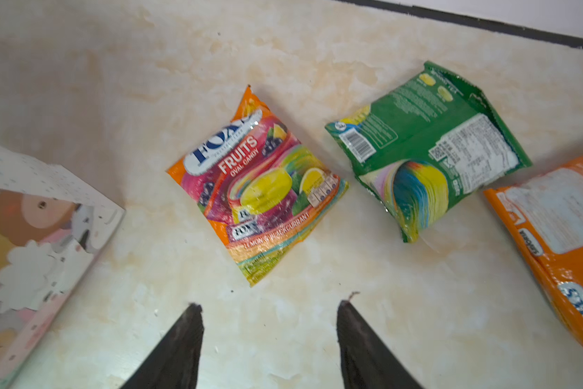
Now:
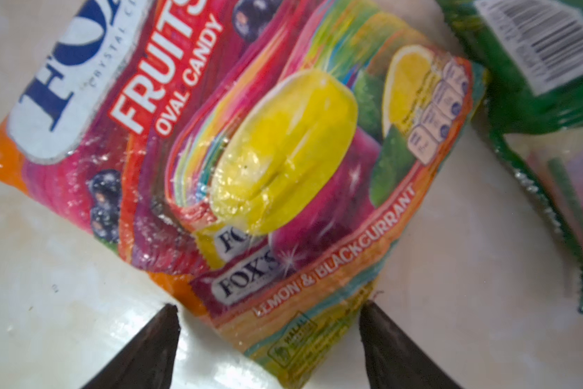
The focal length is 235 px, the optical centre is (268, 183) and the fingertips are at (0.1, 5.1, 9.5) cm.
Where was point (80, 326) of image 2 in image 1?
[196, 257]
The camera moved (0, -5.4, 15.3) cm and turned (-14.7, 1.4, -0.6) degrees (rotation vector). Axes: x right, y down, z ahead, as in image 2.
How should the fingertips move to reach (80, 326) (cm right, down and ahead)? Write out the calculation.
Match in image 1: (196, 257)
Lens distortion: small
Corrected for the turn = (196, 257) rotated by (14.7, -1.4, 0.6) degrees = (193, 194)
Shift in y = 194 - 326 = -132 px
Pixels from centre = 194 - 183 = 11 px
Depth = (focal length * move down - pixels from centre * move ahead) / shift = (235 * (-5.4) - 11 * 15.3) / (-132) = (-1269 - 168.3) / (-132) = -1437.3 / (-132) = 10.9 cm
Right of the camera ≈ -8.7 cm
Down from the camera ≈ 6.2 cm
Offset = (right, down, depth) - fingertips = (-8.7, 6.2, 10.9) - (0.1, 5.1, 9.5) = (-8.8, 1.1, 1.4) cm
If I closed now, would that point be between the fingertips? no
